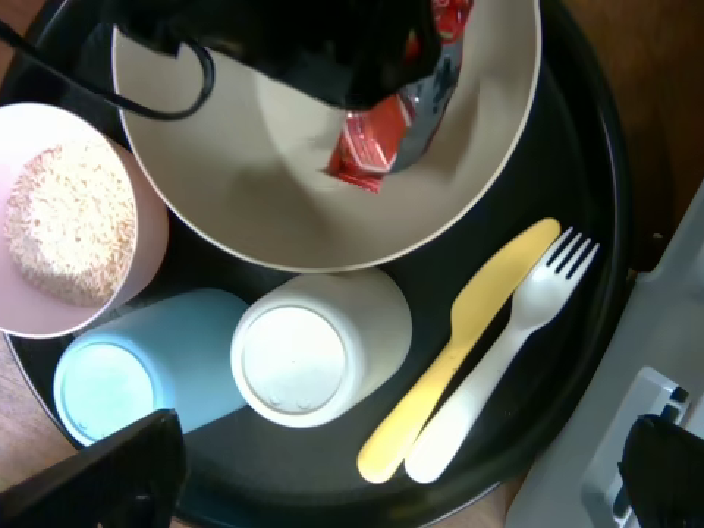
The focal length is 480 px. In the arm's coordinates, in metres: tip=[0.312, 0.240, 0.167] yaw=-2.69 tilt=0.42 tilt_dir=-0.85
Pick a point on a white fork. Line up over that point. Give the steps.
White fork: pixel (511, 345)
Spot straight below the gripper: (443, 318)
Offset right in the picture ≈ 0.036 m
Offset up in the picture ≈ -0.013 m
Picture right, in the arm's axes = (cos(yaw), sin(yaw)) = (cos(-2.69), sin(-2.69)) = (-0.900, -0.436)
Picture up, in the arm's axes = (-sin(yaw), cos(yaw)) = (0.436, -0.900)
Move = offset right × picture right + offset up × picture up = 0.036 × (-0.900, -0.436) + (-0.013) × (0.436, -0.900) = (-0.038, -0.004) m
Goal = tip + move = (0.312, 0.240) + (-0.038, -0.004) = (0.274, 0.236) m
Distance to move = √((-0.038)² + (-0.004)²) = 0.038 m
Already lined up (within 0.02 m)? 0.038 ≥ 0.02, so no
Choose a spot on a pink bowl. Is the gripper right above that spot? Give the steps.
Pink bowl: pixel (49, 220)
Spot straight below the gripper: (443, 318)
Offset right in the picture ≈ -0.229 m
Offset up in the picture ≈ 0.054 m
Picture right, in the arm's axes = (cos(yaw), sin(yaw)) = (cos(-2.69), sin(-2.69)) = (-0.900, -0.436)
Picture up, in the arm's axes = (-sin(yaw), cos(yaw)) = (0.436, -0.900)
Move = offset right × picture right + offset up × picture up = -0.229 × (-0.900, -0.436) + 0.054 × (0.436, -0.900) = (0.230, 0.051) m
Goal = tip + move = (0.312, 0.240) + (0.230, 0.051) = (0.542, 0.291) m
Distance to move = √(0.230² + 0.051²) = 0.236 m
Lined up (within 0.02 m)? 0.236 ≥ 0.02, so no
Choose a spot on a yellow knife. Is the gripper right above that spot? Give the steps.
Yellow knife: pixel (452, 352)
Spot straight below the gripper: (443, 318)
Offset right in the picture ≈ 0.004 m
Offset up in the picture ≈ -0.019 m
Picture right, in the arm's axes = (cos(yaw), sin(yaw)) = (cos(-2.69), sin(-2.69)) = (-0.900, -0.436)
Picture up, in the arm's axes = (-sin(yaw), cos(yaw)) = (0.436, -0.900)
Move = offset right × picture right + offset up × picture up = 0.004 × (-0.900, -0.436) + (-0.019) × (0.436, -0.900) = (-0.012, 0.015) m
Goal = tip + move = (0.312, 0.240) + (-0.012, 0.015) = (0.300, 0.255) m
Distance to move = √((-0.012)² + 0.015²) = 0.019 m
Lined up (within 0.02 m)? 0.019 < 0.02, so yes
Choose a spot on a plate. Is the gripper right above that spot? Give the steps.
Plate: pixel (264, 206)
Spot straight below the gripper: (443, 318)
Offset right in the picture ≈ -0.099 m
Offset up in the picture ≈ 0.062 m
Picture right, in the arm's axes = (cos(yaw), sin(yaw)) = (cos(-2.69), sin(-2.69)) = (-0.900, -0.436)
Picture up, in the arm's axes = (-sin(yaw), cos(yaw)) = (0.436, -0.900)
Move = offset right × picture right + offset up × picture up = -0.099 × (-0.900, -0.436) + 0.062 × (0.436, -0.900) = (0.116, -0.013) m
Goal = tip + move = (0.312, 0.240) + (0.116, -0.013) = (0.428, 0.227) m
Distance to move = √(0.116² + (-0.013)²) = 0.117 m
Lined up (within 0.02 m)? 0.117 ≥ 0.02, so no
